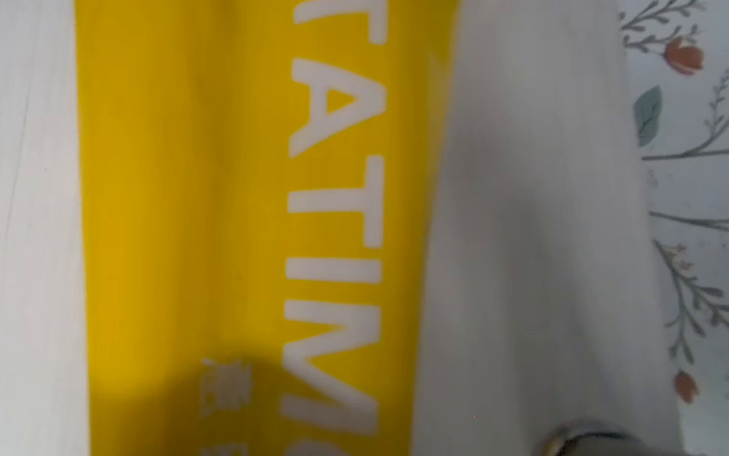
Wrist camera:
For this image, determine the depth of the spot at pixel <615, 229>. Tell me briefly.
About 13.4 cm from the camera.

Of the spot at pixel <526, 332> and the spot at pixel <305, 117>, which lies nearer to the camera? Tell me briefly.
Going with the spot at pixel <305, 117>.

Can you tell me whether the spot at pixel <20, 109> or the spot at pixel <348, 131> is closer to the camera? Tell me briefly.
It's the spot at pixel <348, 131>.

Is the spot at pixel <530, 385> nearer than 7.3 cm to the camera or not? (yes/no)
no

